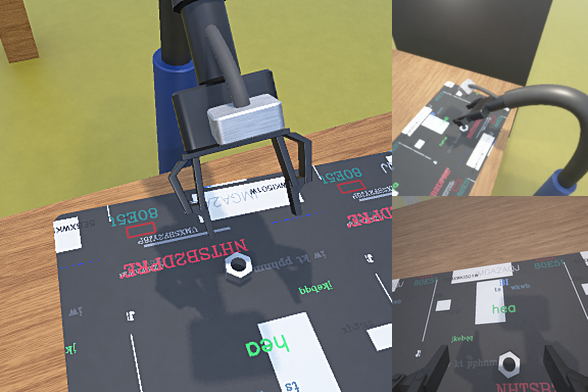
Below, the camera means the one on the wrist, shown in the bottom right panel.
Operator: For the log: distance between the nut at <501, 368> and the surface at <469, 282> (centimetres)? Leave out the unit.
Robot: 20.0
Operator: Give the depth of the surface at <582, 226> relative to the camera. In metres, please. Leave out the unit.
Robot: 0.333
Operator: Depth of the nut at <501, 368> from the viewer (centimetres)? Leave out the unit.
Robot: 19.5
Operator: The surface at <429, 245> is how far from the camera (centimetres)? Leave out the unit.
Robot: 42.7
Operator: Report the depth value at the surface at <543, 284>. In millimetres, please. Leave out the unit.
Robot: 270
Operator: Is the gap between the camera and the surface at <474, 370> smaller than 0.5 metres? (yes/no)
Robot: yes
